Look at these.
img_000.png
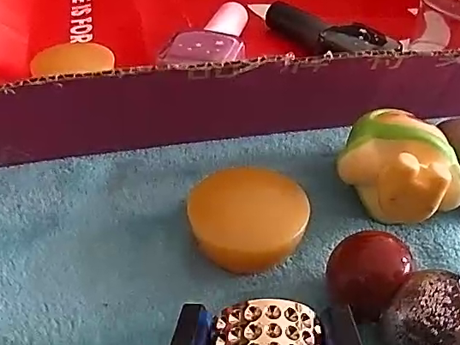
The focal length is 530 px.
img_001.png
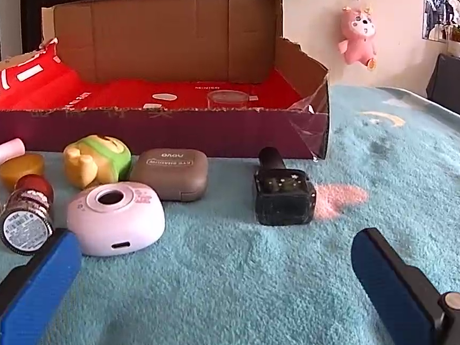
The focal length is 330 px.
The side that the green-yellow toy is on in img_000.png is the right.
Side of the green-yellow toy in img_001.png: left.
